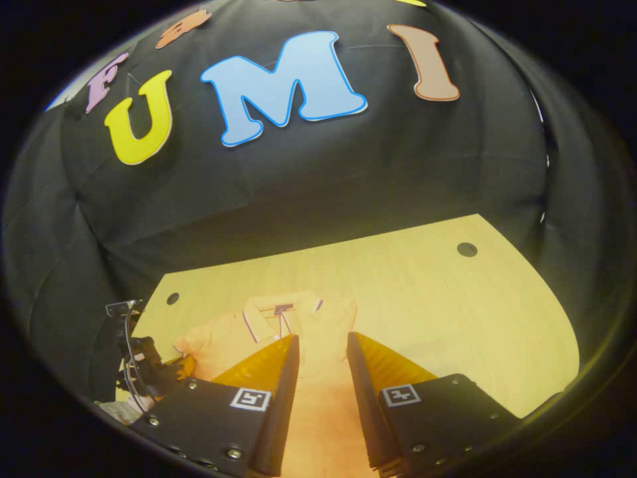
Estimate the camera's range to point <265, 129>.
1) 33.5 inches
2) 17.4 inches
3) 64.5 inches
2)
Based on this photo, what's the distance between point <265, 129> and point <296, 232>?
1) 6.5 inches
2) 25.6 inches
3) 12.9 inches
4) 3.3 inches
3)
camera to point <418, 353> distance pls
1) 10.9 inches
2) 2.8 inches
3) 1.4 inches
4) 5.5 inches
1)
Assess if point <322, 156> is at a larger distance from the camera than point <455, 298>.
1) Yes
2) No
1)
